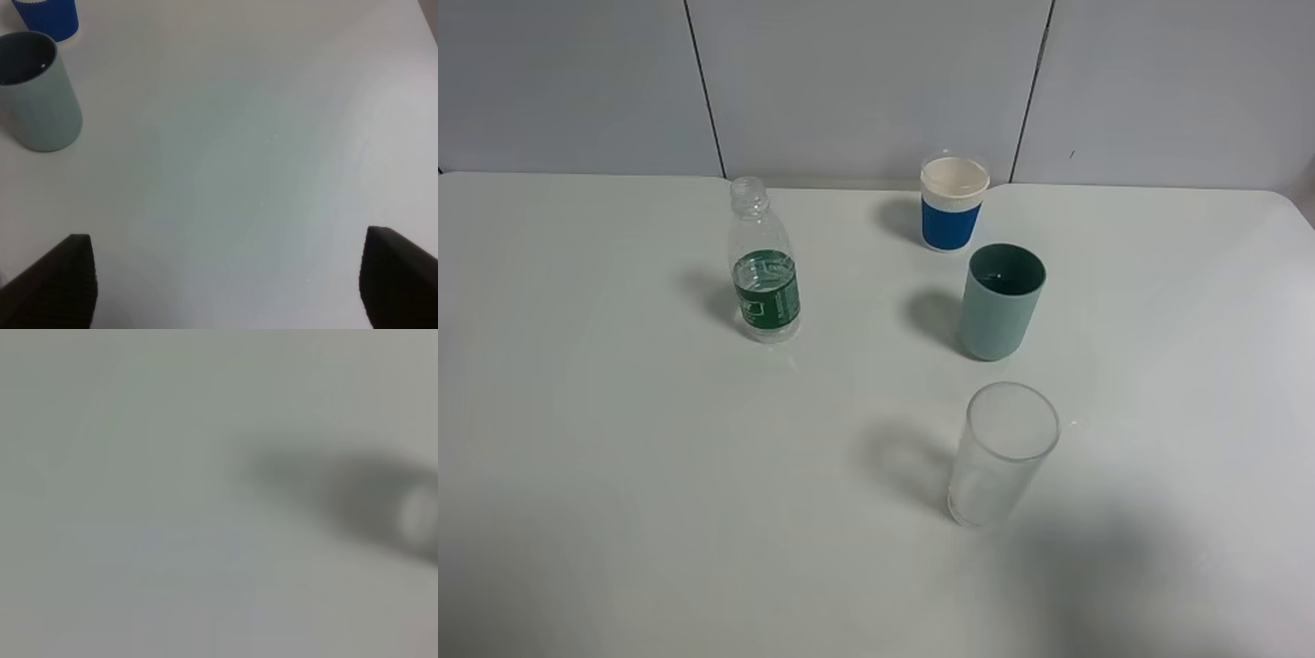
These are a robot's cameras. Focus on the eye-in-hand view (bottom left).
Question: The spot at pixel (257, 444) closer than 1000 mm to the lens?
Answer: yes

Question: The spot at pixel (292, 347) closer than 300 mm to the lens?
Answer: no

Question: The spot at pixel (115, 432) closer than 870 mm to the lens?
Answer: yes

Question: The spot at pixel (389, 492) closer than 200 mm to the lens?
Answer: no

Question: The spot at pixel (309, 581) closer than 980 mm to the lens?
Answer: yes

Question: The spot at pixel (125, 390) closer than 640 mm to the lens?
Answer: yes

